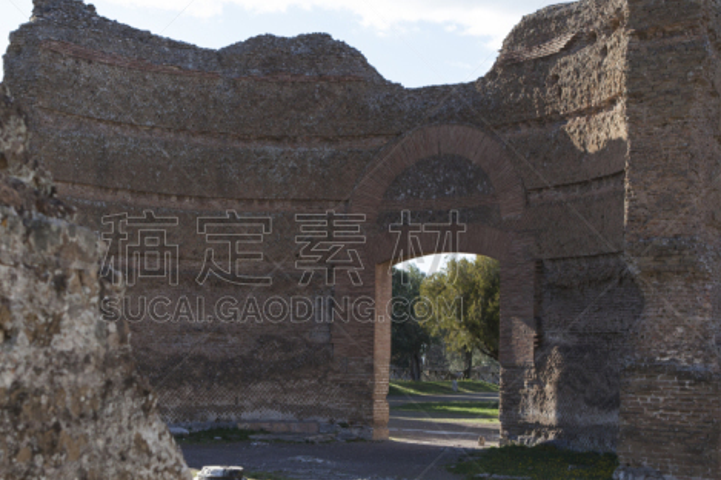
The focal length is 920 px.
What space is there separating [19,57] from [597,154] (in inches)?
350

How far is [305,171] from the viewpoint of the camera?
1548 cm

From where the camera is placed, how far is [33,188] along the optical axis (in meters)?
2.19

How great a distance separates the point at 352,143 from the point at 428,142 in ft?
4.74

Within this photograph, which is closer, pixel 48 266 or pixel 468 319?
pixel 48 266

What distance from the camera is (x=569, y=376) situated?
12.3 m

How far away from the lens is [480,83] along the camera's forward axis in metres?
14.4

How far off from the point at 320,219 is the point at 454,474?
5.67 meters

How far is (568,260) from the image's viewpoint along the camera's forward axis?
12.6 metres

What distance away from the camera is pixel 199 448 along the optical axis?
12.8 metres

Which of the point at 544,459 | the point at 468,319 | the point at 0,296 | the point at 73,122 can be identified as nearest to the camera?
the point at 0,296

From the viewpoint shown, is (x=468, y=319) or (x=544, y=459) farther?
(x=468, y=319)

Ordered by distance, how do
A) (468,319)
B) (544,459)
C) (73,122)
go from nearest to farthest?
(544,459)
(73,122)
(468,319)

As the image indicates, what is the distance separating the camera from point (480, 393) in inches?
1213

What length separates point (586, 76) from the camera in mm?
12641

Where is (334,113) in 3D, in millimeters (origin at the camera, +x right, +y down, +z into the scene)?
(-450, -2131, 15574)

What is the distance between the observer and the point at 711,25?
10.7 m

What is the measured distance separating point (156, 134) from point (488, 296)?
41.0 feet

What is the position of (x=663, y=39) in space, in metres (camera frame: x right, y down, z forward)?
(3.40, -2.26, 10.80)

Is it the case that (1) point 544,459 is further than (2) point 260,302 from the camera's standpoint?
No

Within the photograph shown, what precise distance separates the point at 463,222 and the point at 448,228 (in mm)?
277

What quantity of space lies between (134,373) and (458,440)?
1356 centimetres

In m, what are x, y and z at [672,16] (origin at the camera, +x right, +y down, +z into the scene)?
(3.46, -2.48, 10.67)
